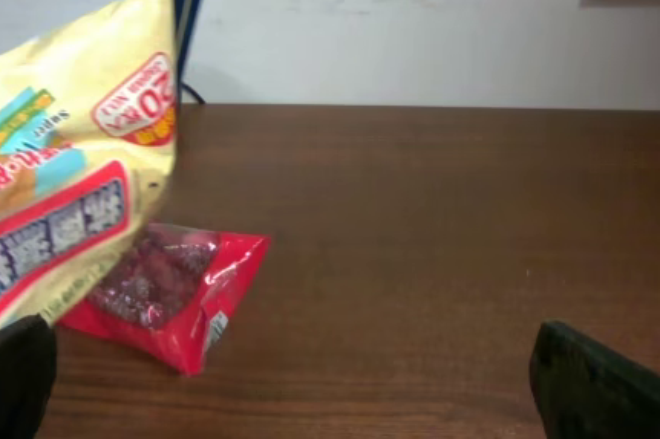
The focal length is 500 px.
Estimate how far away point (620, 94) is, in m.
0.61
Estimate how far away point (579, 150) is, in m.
0.53
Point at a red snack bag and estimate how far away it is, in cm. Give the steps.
Position in the image: (158, 308)
Opposite edges: (138, 348), (185, 229)
Apparent size = √((185 − 138)² + (348 − 229)²) = 128 px
True size ≈ 7.6 cm
Distance from the camera = focal length × true size ÷ apparent size = 500 × 7.6 ÷ 128 = 29.7 cm
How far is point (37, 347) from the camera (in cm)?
8.9
